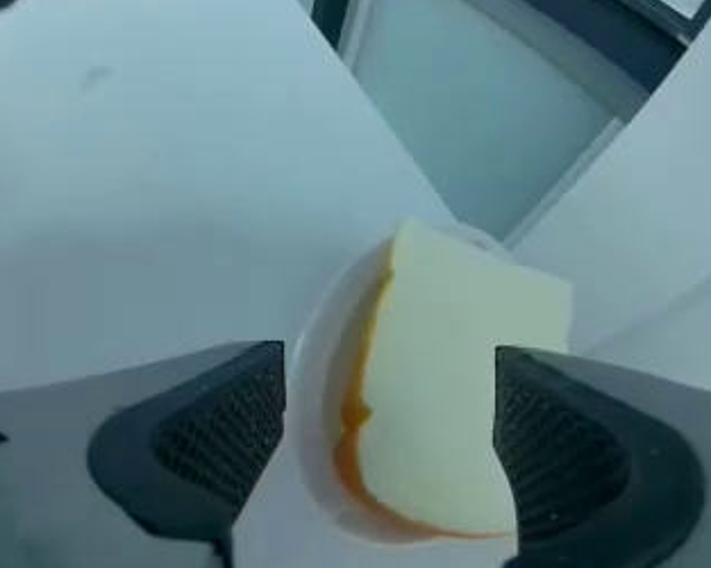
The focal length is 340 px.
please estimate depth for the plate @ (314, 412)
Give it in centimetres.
~15.9 cm
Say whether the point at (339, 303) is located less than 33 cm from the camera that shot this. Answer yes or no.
yes
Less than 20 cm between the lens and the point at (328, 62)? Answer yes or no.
no
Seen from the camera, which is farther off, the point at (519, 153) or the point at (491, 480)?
the point at (519, 153)
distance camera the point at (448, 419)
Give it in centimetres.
~16.1 cm
